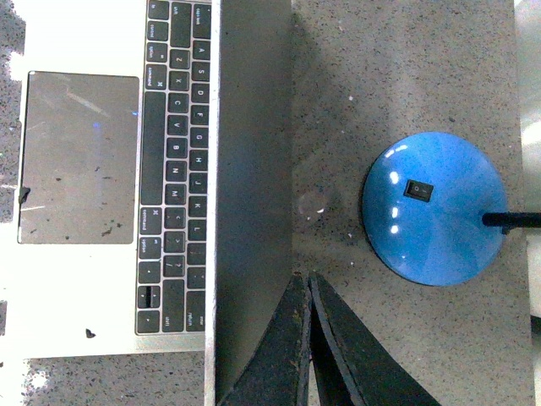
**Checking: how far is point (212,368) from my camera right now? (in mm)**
87

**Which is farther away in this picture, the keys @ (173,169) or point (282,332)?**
keys @ (173,169)

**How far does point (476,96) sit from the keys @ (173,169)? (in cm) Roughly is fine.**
30

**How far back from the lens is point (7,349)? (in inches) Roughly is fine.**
10

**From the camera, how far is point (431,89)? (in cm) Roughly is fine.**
33

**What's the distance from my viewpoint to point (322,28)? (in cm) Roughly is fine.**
32

